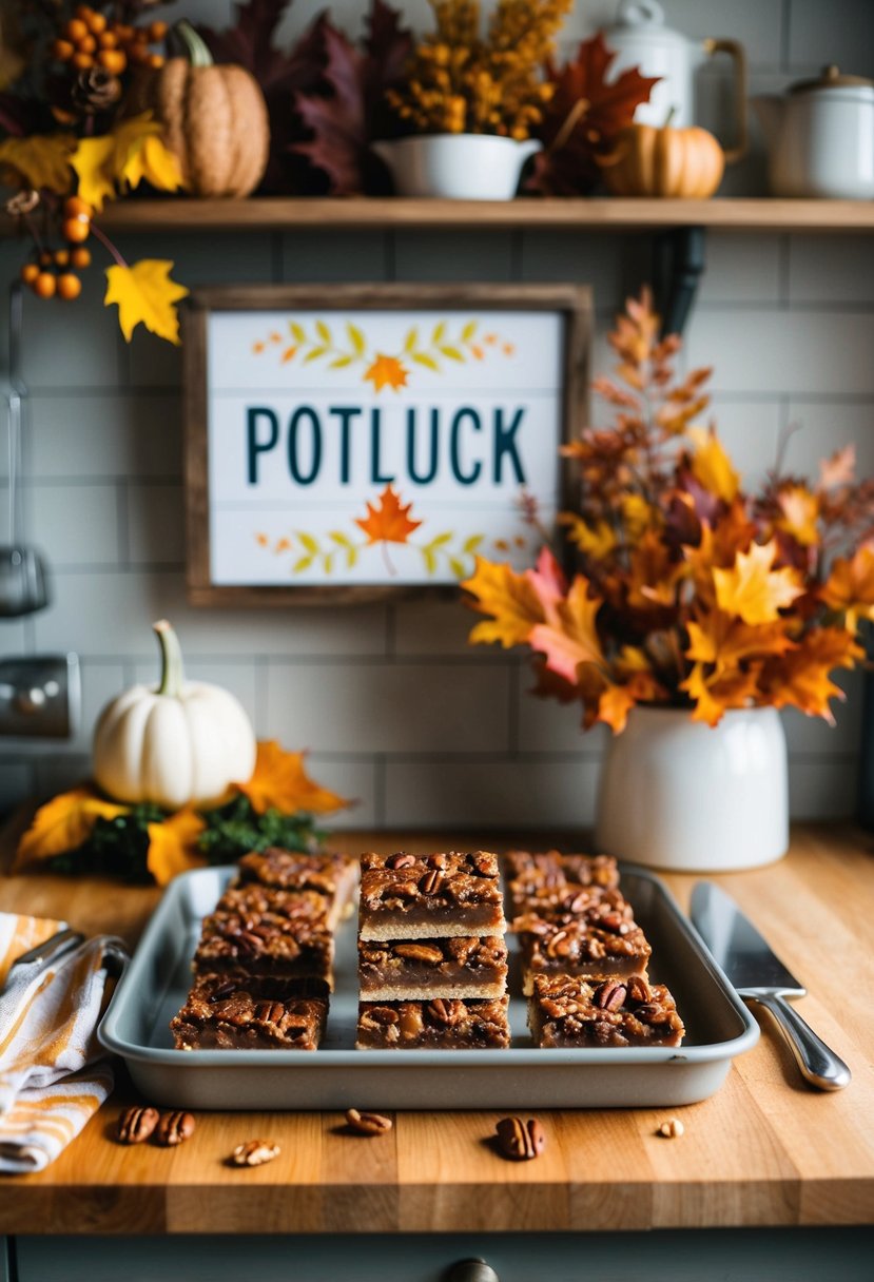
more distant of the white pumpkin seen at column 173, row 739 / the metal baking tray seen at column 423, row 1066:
the white pumpkin
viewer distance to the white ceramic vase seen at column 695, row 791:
1.35 m
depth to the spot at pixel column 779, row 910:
1.30 m
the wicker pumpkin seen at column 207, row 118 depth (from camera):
1.30 m
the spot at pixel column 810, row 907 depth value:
1.31 m
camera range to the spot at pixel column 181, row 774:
1.37 m
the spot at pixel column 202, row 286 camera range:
1.42 m
